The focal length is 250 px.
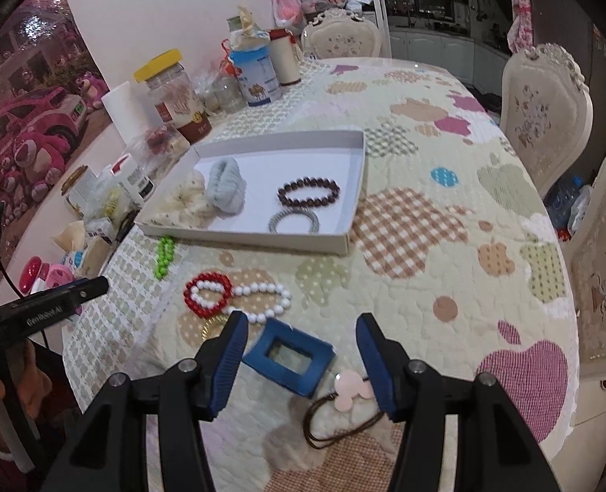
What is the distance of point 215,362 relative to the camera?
79 millimetres

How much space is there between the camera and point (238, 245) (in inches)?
11.81

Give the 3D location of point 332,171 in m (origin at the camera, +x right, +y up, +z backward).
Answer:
(0.042, 0.106, -0.343)

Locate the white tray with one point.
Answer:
(354, 203)

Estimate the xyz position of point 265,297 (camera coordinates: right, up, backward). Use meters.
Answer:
(-0.039, -0.052, -0.250)

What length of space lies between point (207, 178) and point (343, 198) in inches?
9.94

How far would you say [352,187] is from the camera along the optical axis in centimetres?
31.7

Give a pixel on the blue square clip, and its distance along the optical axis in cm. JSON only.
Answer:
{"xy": [288, 355], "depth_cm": 20.9}

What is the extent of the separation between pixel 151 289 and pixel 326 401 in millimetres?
263

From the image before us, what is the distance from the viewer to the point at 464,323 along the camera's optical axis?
187 mm

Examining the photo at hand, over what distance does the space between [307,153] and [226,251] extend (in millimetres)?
206

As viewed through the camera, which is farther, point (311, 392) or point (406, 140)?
point (406, 140)

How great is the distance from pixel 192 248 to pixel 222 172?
0.116 metres

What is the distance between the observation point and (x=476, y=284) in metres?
0.205

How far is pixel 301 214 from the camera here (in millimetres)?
303

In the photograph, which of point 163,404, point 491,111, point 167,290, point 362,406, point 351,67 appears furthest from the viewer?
point 491,111

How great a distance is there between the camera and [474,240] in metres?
0.232

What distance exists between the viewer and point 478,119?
1.245 feet
